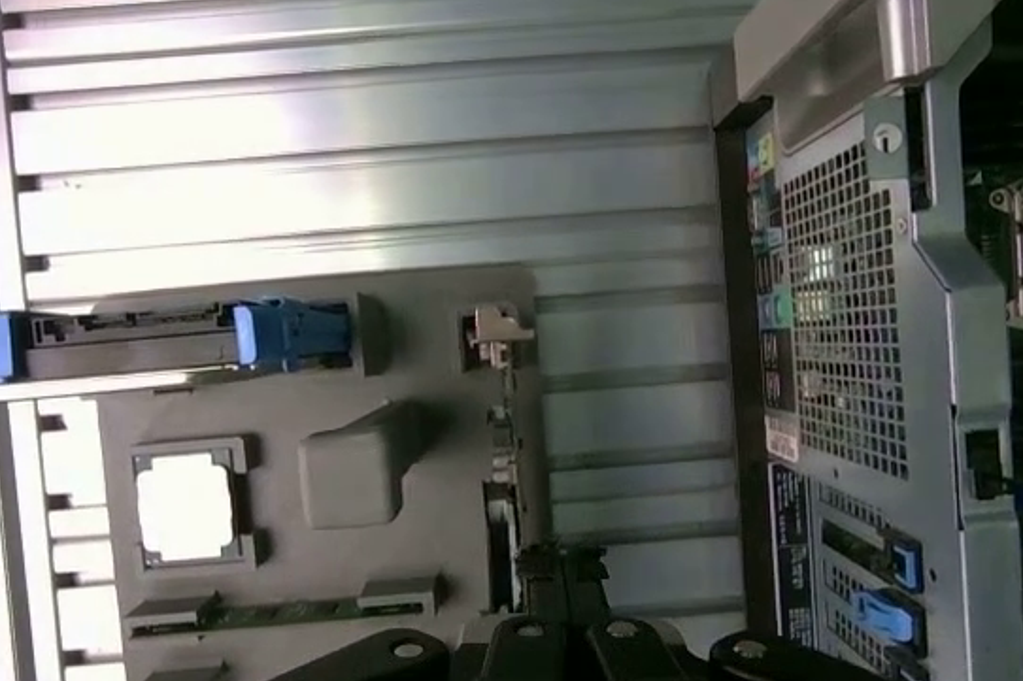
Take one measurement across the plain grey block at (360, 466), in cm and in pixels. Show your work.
Physical size ≈ 3.2 cm
Edges: (357, 421), (364, 525)
Size in the image = √((364 - 357)² + (525 - 421)²) = 104 px
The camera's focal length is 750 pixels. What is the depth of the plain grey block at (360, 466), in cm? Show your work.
Distance from the camera = focal length · physical size / size in the image = 750 · 3.2 / 104 = 23.1 cm
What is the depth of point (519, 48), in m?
0.366
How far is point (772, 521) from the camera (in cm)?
35.9
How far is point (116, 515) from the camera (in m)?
0.363
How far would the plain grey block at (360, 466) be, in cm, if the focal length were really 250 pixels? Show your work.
Distance from the camera = focal length · physical size / size in the image = 250 · 3.2 / 104 = 7.7 cm
